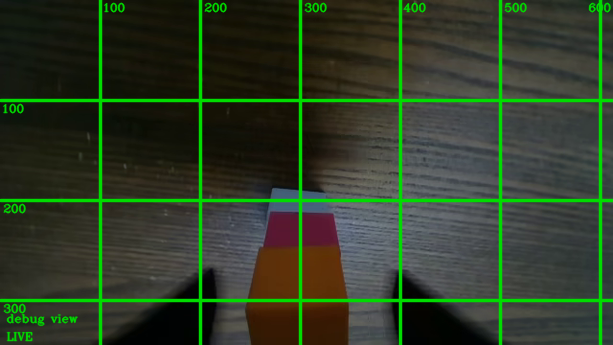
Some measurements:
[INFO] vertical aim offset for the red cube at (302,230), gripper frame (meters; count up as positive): +0.01
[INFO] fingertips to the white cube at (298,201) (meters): 0.05
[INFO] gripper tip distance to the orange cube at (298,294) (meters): 0.02
